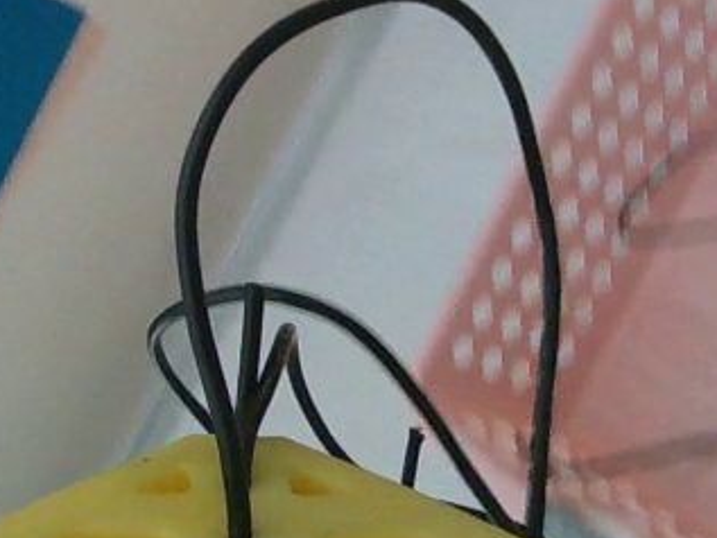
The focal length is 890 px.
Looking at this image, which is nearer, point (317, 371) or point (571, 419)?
point (571, 419)

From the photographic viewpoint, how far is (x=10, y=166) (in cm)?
52.4

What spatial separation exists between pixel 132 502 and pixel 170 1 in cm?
50.9

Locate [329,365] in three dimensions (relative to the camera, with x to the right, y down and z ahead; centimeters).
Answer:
(-1.6, 4.8, 46.6)

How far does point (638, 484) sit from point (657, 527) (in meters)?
0.034

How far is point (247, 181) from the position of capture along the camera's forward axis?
609 mm

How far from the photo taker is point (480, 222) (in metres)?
0.423

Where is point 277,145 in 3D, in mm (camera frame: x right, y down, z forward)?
(-54, -82, 588)

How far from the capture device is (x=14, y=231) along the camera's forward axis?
542 mm

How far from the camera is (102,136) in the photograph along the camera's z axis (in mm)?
550

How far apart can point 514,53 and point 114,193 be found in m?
0.276

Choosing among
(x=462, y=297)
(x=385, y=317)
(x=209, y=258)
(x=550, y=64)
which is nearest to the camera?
(x=462, y=297)

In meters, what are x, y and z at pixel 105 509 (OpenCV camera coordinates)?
(-0.021, 0.020, 0.075)

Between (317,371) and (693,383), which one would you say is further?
(317,371)

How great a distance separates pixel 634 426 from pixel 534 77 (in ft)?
0.549

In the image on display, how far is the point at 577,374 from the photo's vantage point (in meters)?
0.353

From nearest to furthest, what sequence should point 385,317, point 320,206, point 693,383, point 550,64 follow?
point 693,383 → point 550,64 → point 385,317 → point 320,206

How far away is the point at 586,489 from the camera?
0.307 meters

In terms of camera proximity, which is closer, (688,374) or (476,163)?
(688,374)

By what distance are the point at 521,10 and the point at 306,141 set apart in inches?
6.54

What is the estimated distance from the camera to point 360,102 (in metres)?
0.509

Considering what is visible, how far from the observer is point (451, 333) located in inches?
12.32

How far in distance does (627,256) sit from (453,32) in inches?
7.11
